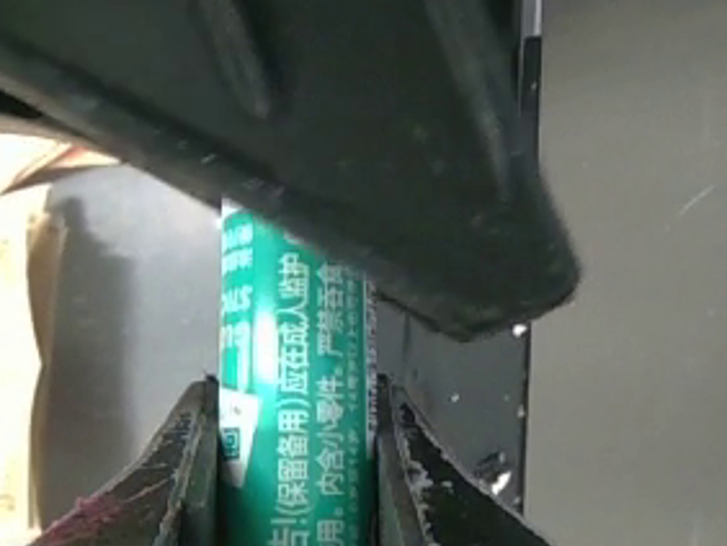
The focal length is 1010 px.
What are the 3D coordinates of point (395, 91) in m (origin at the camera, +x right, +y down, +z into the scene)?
(0.003, -0.020, 0.112)

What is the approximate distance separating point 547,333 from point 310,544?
1.148ft

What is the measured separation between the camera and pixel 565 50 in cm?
48.4

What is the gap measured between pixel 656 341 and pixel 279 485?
1.113 feet

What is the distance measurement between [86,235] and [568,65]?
312 millimetres

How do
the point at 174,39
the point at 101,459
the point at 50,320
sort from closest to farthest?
the point at 174,39 < the point at 101,459 < the point at 50,320

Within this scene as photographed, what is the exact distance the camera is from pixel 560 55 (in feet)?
1.591

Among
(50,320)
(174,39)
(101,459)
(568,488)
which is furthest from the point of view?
(50,320)

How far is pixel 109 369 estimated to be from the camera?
0.582 m

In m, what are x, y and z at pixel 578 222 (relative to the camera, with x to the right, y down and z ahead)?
(0.097, -0.023, 0.459)

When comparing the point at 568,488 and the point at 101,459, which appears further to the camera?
the point at 101,459

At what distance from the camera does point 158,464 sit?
115mm

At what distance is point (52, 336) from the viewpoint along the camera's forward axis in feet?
2.007

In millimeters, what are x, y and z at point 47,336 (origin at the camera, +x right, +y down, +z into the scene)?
(-190, 38, 603)

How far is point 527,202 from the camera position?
0.113 m

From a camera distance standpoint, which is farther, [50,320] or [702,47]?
[50,320]

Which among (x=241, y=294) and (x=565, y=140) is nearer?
(x=241, y=294)

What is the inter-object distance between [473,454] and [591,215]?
4.72 inches

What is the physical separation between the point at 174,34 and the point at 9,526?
49.6 cm

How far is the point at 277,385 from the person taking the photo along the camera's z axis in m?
0.116

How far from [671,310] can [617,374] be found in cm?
3.5

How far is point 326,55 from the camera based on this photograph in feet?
0.365

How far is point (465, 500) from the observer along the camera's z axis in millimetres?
107
